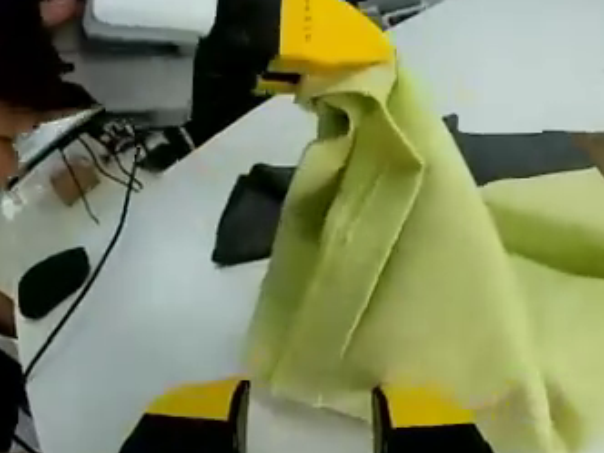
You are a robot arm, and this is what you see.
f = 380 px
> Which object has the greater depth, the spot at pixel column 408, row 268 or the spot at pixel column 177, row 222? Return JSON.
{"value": "spot at pixel column 177, row 222"}
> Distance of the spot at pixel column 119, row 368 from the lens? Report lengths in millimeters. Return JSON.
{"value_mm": 220}
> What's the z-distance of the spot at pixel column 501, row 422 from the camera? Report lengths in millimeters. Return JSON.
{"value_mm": 111}
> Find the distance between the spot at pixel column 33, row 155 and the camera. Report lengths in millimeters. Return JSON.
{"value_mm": 403}
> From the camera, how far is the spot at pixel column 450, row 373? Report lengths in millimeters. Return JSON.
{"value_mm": 121}
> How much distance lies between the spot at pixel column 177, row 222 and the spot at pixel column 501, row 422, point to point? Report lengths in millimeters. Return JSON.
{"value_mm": 314}
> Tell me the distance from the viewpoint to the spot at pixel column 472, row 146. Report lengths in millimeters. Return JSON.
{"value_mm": 269}
